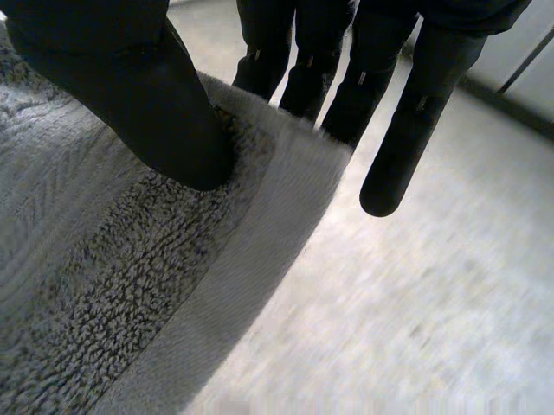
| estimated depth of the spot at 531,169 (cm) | 100 |
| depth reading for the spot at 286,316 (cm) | 54 |
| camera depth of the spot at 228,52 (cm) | 100 |
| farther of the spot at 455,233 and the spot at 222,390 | spot at 455,233 |
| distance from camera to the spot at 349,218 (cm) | 71 |
